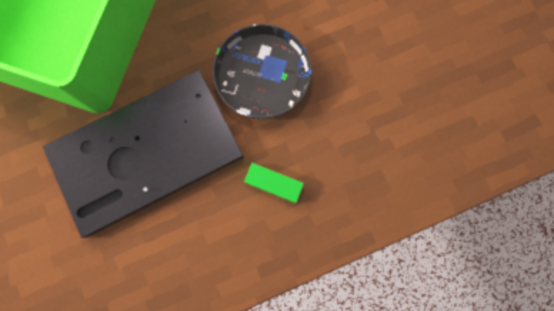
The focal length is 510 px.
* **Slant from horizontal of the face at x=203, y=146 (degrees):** 0
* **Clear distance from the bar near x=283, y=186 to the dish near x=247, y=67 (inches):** 2.1
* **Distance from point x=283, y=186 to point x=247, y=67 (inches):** 6.1
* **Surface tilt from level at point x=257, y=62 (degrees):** 0
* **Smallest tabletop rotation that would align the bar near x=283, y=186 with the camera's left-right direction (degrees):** 22
